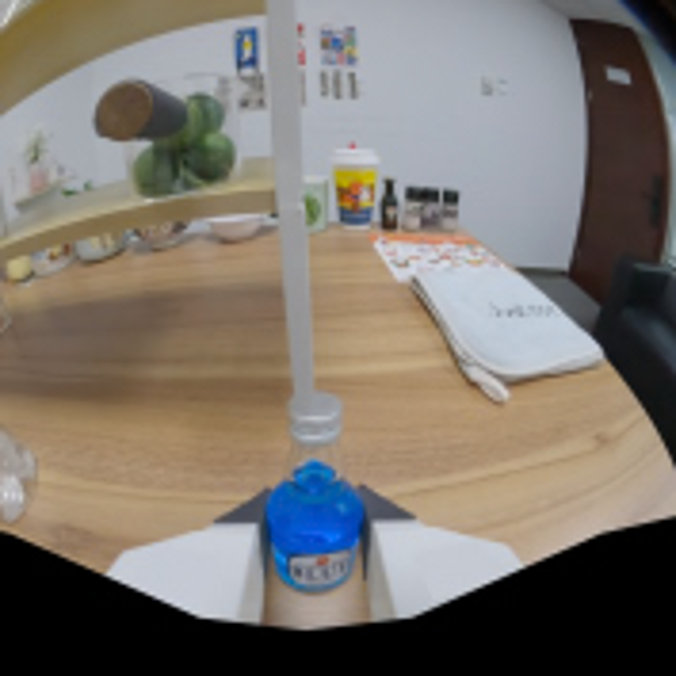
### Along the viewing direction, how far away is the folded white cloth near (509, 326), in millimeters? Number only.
303

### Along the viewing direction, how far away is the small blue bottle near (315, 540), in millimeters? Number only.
94

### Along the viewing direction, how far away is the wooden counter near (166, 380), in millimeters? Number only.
259

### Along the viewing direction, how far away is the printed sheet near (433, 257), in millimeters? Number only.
494

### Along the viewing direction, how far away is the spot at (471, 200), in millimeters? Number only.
1971

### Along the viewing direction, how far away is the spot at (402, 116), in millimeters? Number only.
1620

